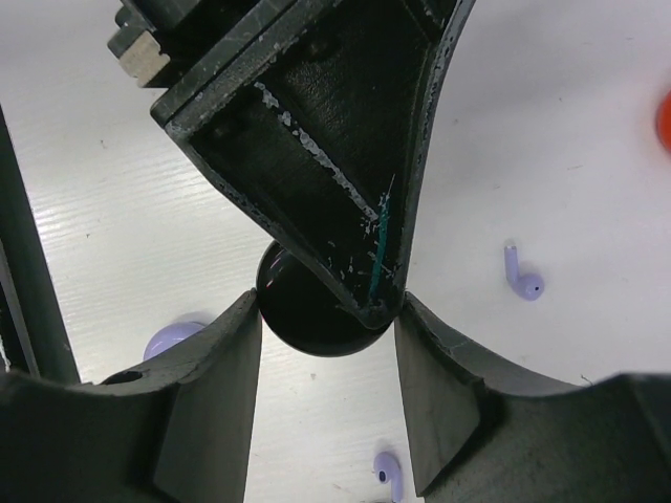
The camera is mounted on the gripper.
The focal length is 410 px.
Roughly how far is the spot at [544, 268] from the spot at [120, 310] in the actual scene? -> 258 millimeters.
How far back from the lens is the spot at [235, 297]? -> 249 millimeters.
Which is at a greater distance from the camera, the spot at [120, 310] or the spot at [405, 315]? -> The spot at [120, 310].
